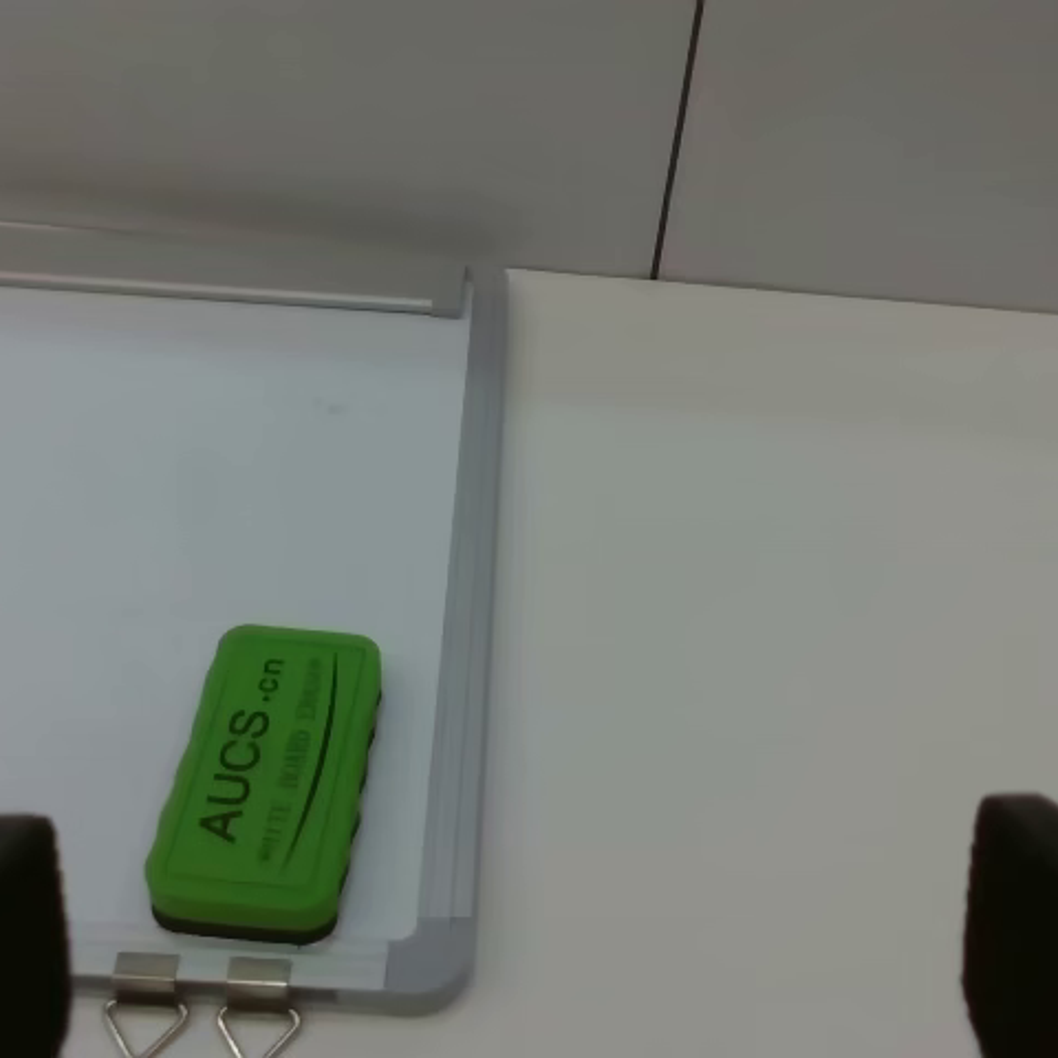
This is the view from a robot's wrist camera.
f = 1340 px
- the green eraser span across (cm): 5.9
